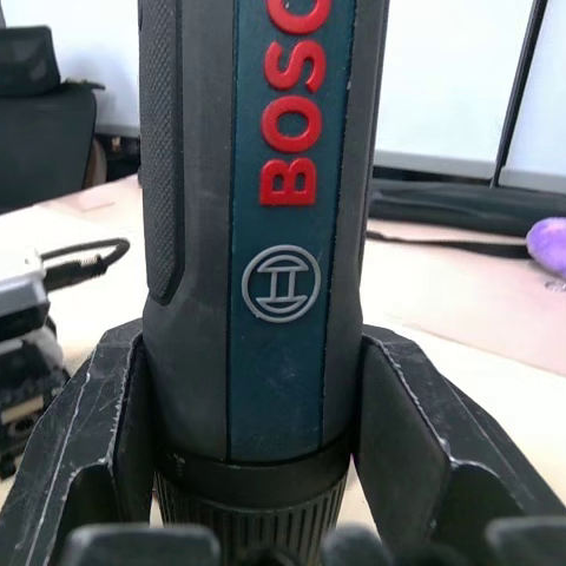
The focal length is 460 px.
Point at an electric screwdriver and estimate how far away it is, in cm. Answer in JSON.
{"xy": [258, 91], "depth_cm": 6.1}
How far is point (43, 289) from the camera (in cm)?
19.5
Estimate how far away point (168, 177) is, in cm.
6.5
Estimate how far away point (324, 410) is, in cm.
7.3
